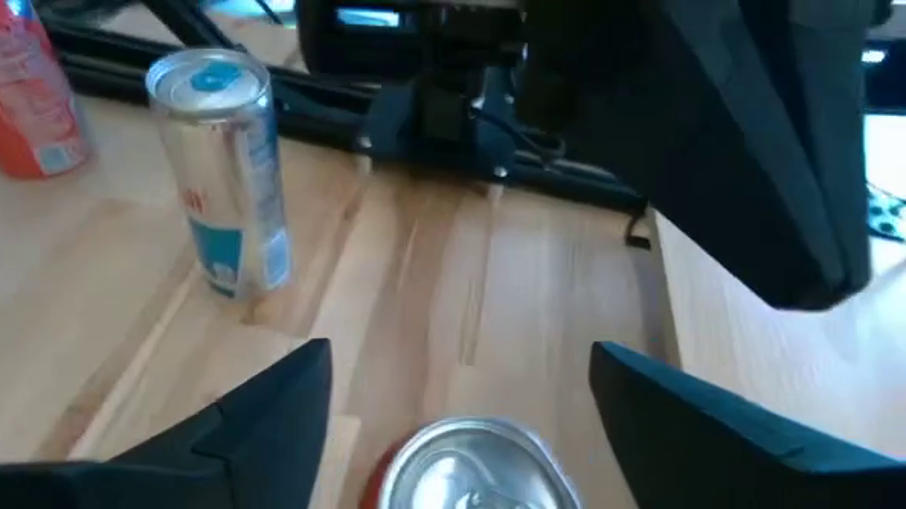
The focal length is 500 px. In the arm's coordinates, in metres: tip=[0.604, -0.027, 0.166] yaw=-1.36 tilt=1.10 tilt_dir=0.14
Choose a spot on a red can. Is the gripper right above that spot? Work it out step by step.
Red can: at (2, 81)
Going straight down, the gripper lands: below the picture
Error right in the picture ≈ -0.253 m
Error up in the picture ≈ 0.218 m
Picture right, in the arm's axes = (cos(yaw), sin(yaw)) = (cos(-1.36), sin(-1.36)) = (0.209, -0.978)
Picture up, in the arm's axes = (-sin(yaw), cos(yaw)) = (0.978, 0.209)
Move = error right · picture right + error up · picture up = -0.253 · (0.209, -0.978) + 0.218 · (0.978, 0.209) = (0.160, 0.293) m
New position = tip + move = (0.604, -0.027) + (0.160, 0.293) = (0.764, 0.266) m
Length of the move = √(0.160² + 0.293²) = 0.334 m
Lined up (within 0.02 m)? 0.334 ≥ 0.02, so no
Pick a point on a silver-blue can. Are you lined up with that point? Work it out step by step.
Silver-blue can: at (209, 89)
Going straight down, the gripper lands: below the picture
Error right in the picture ≈ -0.104 m
Error up in the picture ≈ 0.145 m
Picture right, in the arm's axes = (cos(yaw), sin(yaw)) = (cos(-1.36), sin(-1.36)) = (0.209, -0.978)
Picture up, in the arm's axes = (-sin(yaw), cos(yaw)) = (0.978, 0.209)
Move = error right · picture right + error up · picture up = -0.104 · (0.209, -0.978) + 0.145 · (0.978, 0.209) = (0.120, 0.132) m
New position = tip + move = (0.604, -0.027) + (0.120, 0.132) = (0.724, 0.105) m
Length of the move = √(0.120² + 0.132²) = 0.178 m
Lined up (within 0.02 m)? 0.178 ≥ 0.02, so no
